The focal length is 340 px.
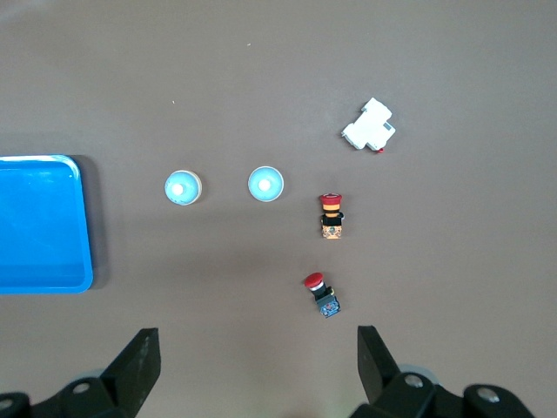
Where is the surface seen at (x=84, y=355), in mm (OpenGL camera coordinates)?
(-411, -305, -700)

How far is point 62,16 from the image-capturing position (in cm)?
59.2

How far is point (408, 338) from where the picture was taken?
0.652 m

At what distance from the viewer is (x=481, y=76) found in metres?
0.567

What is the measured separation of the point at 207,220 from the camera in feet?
2.091

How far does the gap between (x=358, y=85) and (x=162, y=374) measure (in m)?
0.686

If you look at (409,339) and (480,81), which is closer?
(480,81)

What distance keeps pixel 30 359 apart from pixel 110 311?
21.9 cm

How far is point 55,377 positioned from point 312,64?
0.823 m

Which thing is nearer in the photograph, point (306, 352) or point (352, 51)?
point (352, 51)

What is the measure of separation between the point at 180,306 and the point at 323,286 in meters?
0.287

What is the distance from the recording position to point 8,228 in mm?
659

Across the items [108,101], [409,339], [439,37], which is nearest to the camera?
[439,37]

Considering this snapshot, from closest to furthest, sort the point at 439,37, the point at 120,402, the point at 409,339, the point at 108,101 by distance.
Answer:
the point at 120,402
the point at 439,37
the point at 108,101
the point at 409,339

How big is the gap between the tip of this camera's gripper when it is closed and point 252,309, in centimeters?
51.7

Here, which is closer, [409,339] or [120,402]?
[120,402]

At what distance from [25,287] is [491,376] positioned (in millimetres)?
928

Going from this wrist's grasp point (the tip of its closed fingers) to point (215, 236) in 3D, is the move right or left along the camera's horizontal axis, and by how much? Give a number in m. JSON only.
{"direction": "left", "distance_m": 0.113}

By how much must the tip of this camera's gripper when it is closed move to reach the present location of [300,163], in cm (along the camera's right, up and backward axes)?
(4.7, 14.5, -44.6)

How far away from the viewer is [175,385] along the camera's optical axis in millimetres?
699

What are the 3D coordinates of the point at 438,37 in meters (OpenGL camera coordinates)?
(0.266, 0.292, -0.562)

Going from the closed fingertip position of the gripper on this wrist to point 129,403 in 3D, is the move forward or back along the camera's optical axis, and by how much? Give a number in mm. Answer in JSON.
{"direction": "back", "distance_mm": 44}

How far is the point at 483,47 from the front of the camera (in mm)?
560

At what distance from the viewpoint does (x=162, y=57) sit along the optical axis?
594 millimetres

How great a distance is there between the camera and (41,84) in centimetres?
61.3

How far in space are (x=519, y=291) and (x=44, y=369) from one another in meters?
0.971

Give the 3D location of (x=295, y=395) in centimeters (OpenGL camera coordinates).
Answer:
(3.1, -38.0, -68.6)
